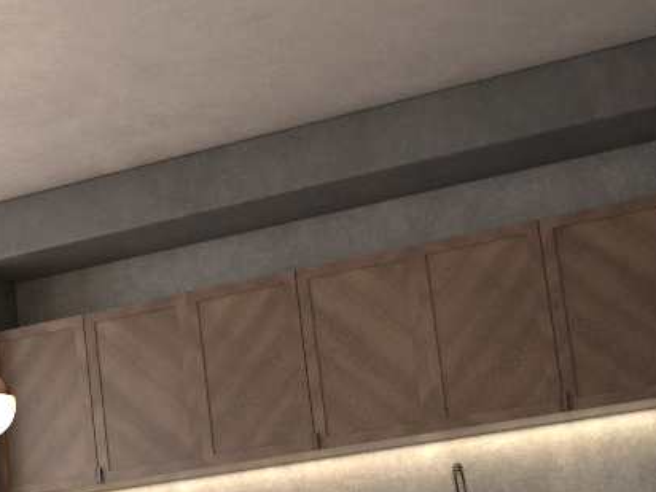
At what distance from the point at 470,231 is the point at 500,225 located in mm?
142

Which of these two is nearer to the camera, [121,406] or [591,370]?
[591,370]

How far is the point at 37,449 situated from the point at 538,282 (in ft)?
8.49

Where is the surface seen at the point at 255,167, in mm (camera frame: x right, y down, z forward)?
(-345, -364, 6758)

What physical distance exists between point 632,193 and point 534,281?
680mm

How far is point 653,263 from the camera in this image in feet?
20.5

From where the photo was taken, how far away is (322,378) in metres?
6.59

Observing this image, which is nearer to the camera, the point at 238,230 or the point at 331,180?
the point at 331,180

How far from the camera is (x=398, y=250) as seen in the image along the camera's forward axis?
6605 mm

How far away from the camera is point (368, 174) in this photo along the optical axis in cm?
660

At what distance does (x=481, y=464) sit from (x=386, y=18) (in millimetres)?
2159

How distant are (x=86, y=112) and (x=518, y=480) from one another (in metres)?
2.57

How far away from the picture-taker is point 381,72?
20.5ft

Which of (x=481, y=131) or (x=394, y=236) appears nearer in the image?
(x=481, y=131)

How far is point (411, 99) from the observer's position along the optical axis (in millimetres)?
6595

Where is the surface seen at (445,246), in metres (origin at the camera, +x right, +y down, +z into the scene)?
(0.52, 0.01, 6.55)

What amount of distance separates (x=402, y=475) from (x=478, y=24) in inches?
83.8

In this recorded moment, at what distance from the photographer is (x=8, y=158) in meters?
6.58

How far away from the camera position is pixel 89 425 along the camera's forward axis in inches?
271

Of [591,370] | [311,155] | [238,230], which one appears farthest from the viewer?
[238,230]

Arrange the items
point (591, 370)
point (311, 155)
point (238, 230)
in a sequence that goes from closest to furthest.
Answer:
point (591, 370) < point (311, 155) < point (238, 230)

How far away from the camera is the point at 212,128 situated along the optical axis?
6598 mm

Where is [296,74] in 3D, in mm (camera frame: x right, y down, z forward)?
(-139, -716, 6125)
